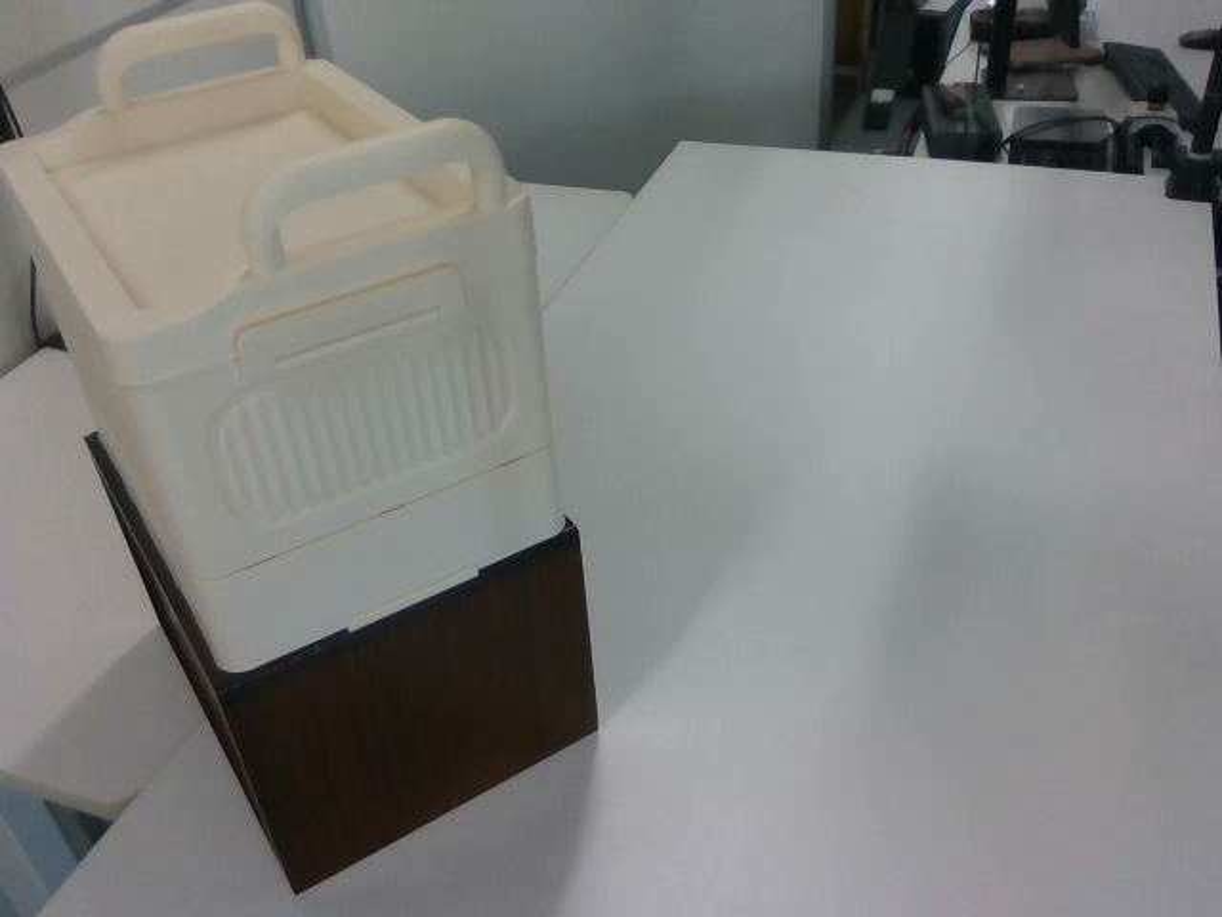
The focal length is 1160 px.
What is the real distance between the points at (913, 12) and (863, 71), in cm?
13.8
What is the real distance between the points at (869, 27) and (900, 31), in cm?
4.5
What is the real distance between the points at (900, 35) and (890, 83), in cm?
3.6
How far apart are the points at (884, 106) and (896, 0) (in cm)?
7.9
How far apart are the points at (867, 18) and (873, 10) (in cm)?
0.7
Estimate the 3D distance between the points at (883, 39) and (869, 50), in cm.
3.4
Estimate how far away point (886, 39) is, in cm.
89.7
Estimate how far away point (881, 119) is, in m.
0.950
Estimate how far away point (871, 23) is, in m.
0.933
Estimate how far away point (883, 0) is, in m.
0.913
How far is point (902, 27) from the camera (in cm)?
89.2
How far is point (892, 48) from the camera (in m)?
0.900
